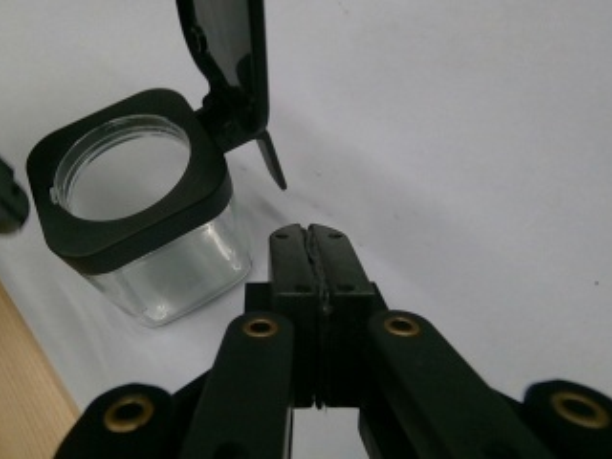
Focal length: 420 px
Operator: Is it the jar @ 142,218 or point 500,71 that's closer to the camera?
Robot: The jar @ 142,218.
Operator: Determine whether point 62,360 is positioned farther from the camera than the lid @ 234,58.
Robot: Yes.
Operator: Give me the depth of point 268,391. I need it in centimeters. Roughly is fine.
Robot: 6 centimeters.
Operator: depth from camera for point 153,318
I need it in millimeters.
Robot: 200 millimeters.
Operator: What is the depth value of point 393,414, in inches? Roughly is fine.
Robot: 3 inches.
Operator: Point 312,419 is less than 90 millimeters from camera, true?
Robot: No.
